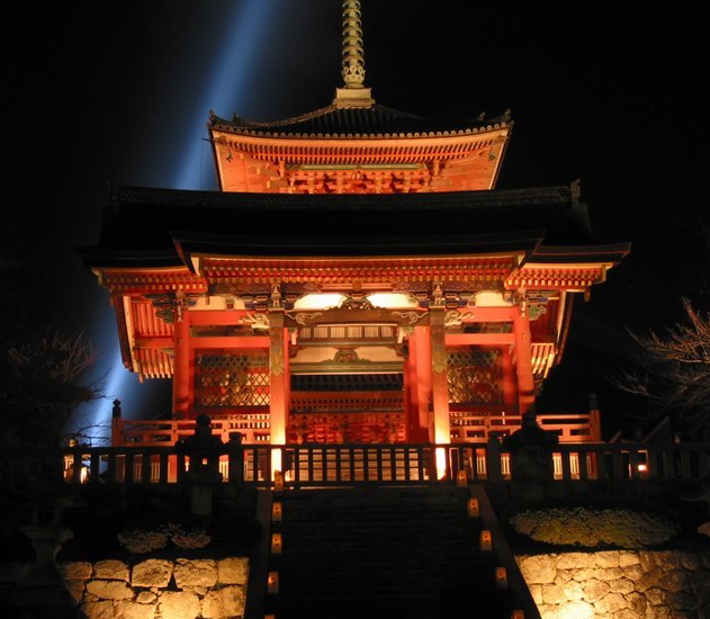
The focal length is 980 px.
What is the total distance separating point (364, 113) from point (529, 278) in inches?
481

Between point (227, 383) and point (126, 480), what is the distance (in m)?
9.45

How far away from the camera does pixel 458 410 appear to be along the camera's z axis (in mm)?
27034

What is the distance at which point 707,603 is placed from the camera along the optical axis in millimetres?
15941

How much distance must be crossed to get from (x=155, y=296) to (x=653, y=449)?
1299cm

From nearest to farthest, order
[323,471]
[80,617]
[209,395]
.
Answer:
[80,617]
[323,471]
[209,395]

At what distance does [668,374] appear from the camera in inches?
1082

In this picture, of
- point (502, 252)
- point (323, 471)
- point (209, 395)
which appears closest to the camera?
point (323, 471)

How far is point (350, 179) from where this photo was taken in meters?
32.6

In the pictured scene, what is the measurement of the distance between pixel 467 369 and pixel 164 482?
11.8 m

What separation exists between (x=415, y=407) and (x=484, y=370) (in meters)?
2.35

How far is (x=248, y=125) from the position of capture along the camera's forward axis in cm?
3250

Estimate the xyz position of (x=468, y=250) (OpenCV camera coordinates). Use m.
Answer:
(2.72, -1.41, 23.41)

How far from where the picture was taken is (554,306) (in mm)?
27757

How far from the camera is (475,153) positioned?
32.6m

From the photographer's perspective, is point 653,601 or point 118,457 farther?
point 118,457

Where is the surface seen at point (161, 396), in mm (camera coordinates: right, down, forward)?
(-11156, 5026, 56342)

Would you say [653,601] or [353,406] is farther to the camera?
[353,406]

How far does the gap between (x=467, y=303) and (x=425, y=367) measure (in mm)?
2411

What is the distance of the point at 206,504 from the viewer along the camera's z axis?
676 inches

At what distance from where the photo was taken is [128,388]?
58.5 metres

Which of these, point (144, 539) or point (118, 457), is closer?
point (144, 539)

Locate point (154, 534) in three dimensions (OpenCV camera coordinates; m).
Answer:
(-3.26, 3.65, 15.91)
